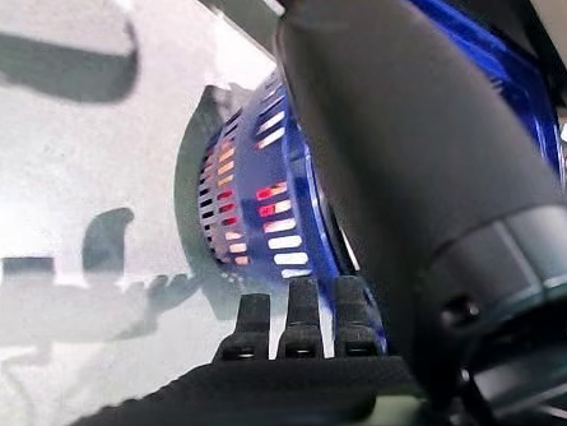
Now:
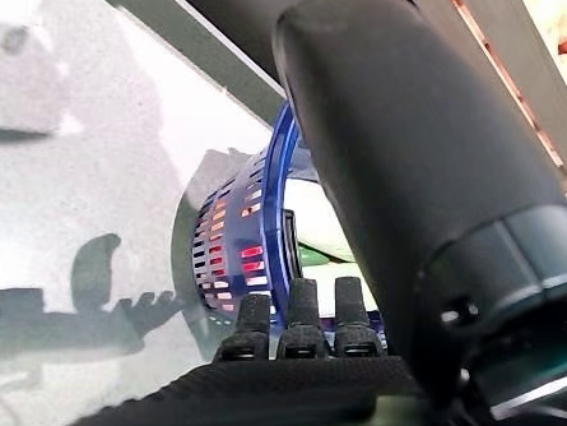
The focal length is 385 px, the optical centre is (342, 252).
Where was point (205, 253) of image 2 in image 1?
[213, 200]
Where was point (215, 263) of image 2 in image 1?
[226, 211]
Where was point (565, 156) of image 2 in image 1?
out of view
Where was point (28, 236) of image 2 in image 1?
[11, 186]
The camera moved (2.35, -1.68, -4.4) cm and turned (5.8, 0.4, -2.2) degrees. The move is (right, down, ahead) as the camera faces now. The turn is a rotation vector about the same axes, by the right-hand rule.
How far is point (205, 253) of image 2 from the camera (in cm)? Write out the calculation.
Same point in image 1: (213, 200)
Lens distortion: small
Corrected for the turn = (213, 200) rotated by (-5.8, -0.4, 2.2) degrees = (213, 234)
Shift in y = 234 - 253 = -19 px
Pixels from centre = 234 - 252 = -18 px
Depth = (focal length * move down - pixels from centre * move ahead) / shift = (385 * (-1.68) - (-18) * (-4.4)) / (-19) = (-646.8 - 79.2) / (-19) = -726 / (-19) = 38.2 cm
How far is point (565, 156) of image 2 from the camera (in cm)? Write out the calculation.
Same point in image 1: out of view, so can't triangulate
Depth by eye ≈ 40.0 cm
